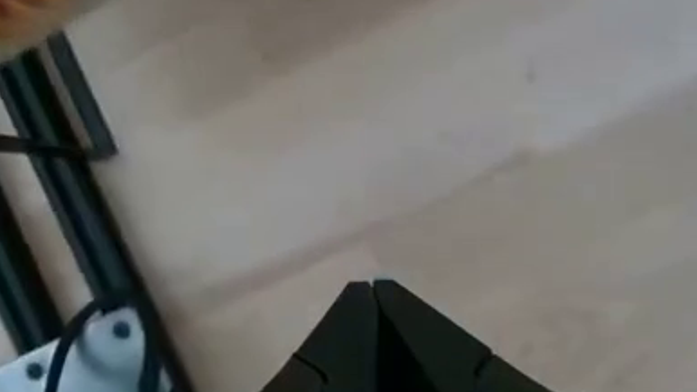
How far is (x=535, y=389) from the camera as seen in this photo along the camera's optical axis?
0.220 ft

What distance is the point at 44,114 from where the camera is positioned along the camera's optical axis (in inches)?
11.91

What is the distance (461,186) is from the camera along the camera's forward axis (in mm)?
294

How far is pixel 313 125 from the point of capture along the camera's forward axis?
30.2cm

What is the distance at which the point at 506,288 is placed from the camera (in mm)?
294

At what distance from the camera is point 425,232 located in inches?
11.71

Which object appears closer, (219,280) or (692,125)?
(692,125)

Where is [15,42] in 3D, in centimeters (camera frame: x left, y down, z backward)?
(9.4, -4.3, -15.9)

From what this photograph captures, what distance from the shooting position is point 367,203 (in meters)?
0.30

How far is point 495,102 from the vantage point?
29.0 centimetres

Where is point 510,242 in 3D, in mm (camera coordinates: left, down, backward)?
(-79, 23, -293)

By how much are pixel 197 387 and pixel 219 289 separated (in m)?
0.06

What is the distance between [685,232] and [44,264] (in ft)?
1.08

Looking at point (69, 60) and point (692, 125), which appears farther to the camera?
point (69, 60)

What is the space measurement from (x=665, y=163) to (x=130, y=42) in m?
0.28

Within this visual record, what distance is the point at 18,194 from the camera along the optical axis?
1.031 feet

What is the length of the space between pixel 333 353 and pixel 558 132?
241 millimetres

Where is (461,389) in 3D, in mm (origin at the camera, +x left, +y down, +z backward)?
(-13, 22, -66)

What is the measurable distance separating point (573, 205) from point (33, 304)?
0.28m

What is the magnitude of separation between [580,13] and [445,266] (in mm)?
137
